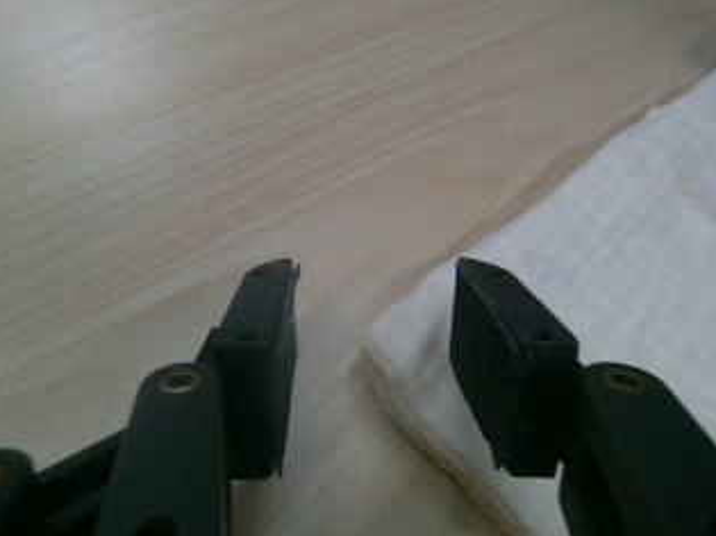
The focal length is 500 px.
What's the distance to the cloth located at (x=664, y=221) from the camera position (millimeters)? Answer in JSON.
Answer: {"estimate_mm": 183}
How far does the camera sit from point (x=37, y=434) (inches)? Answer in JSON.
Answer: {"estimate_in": 3.9}
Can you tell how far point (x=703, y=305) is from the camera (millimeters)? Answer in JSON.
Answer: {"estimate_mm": 165}
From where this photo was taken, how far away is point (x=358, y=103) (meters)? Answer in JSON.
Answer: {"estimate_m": 0.179}
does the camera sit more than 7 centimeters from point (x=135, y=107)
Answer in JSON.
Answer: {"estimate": true}
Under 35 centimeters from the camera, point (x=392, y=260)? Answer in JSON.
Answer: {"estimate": true}
